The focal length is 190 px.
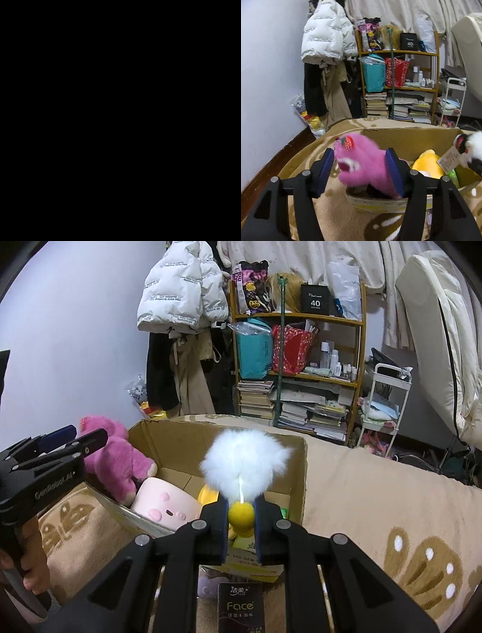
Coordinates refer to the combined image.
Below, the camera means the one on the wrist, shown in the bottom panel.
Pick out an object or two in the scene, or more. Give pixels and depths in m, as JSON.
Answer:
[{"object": "open brown cardboard box", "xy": [169, 449], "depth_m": 0.296}, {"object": "white fluffy pom-pom toy", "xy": [244, 464], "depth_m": 0.102}]

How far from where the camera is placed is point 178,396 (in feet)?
3.478

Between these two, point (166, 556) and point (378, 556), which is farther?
point (378, 556)

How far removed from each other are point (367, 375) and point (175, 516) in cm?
100.7

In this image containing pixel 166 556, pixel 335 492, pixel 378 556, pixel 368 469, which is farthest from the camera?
pixel 368 469

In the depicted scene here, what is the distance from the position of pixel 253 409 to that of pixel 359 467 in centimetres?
82.8

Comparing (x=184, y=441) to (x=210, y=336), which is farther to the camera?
(x=210, y=336)

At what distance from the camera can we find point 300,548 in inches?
2.38

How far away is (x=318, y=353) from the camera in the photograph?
0.920 m

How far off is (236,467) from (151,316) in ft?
2.559

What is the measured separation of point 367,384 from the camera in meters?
0.784

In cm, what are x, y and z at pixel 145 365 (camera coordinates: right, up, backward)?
(-64.2, 50.8, -105.7)

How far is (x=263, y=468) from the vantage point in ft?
0.328

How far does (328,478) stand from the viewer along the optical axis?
0.306 metres

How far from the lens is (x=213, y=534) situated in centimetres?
7.5

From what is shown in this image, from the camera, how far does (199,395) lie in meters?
1.086

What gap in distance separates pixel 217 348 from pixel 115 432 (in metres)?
1.039

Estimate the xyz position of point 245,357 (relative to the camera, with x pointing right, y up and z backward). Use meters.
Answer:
(0.023, 0.442, -0.914)
